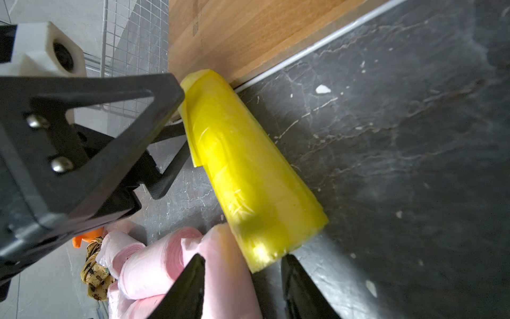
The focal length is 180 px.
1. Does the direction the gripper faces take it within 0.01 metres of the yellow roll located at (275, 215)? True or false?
false
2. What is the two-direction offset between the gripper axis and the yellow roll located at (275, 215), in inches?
The sideways and vertical offset from the gripper's axis to the yellow roll located at (275, 215) is 0.6 inches right and 0.9 inches up.
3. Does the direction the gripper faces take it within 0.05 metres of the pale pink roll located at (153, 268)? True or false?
false
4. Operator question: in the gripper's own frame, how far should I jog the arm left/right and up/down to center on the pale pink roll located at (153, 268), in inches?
It's 3.4 inches left and 2.8 inches down in the gripper's frame.
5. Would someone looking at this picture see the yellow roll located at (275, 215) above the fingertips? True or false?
True.
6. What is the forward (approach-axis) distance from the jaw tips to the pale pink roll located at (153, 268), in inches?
About 1.7 inches.
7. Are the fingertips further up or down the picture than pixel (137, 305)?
In the picture, the fingertips appear further up.
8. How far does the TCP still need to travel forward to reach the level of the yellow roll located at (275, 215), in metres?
That'd be 0.007 metres.
